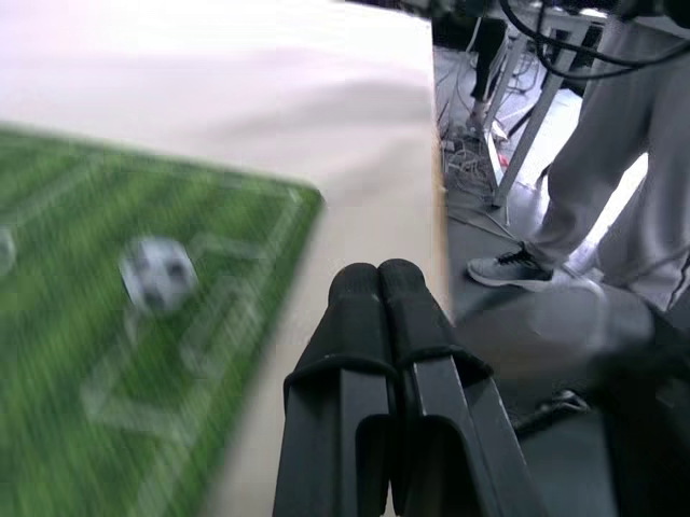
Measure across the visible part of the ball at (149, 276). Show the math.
Real size: about 2.3 cm
Edge pixels: (126, 286), (190, 261)
Size in pixels = sqrt((190 - 126)^2 + (286 - 261)^2) = 69 px
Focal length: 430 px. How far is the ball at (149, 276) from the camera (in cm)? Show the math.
Depth = focal length * real size / size in pixels = 430 * 2.3 / 69 = 14.3 cm
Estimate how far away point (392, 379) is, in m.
0.064
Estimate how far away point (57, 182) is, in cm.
19.6
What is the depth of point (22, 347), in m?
0.125
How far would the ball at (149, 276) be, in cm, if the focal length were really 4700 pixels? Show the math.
Depth = focal length * real size / size in pixels = 4700 * 2.3 / 69 = 156.7 cm
